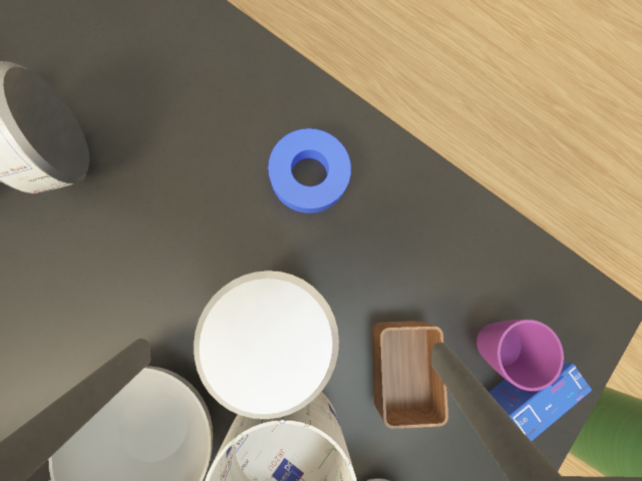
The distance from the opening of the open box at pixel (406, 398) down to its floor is 2.9 cm.
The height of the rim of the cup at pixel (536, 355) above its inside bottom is 3.5 cm.
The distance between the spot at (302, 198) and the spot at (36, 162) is 18.0 cm.
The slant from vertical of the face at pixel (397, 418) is 0°.
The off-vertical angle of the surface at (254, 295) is 90°.
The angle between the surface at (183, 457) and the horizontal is 35°.
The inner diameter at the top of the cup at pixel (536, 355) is 4.7 cm.
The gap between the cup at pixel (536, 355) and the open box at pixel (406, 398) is 3.5 cm.
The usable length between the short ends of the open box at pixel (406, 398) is 6.9 cm.
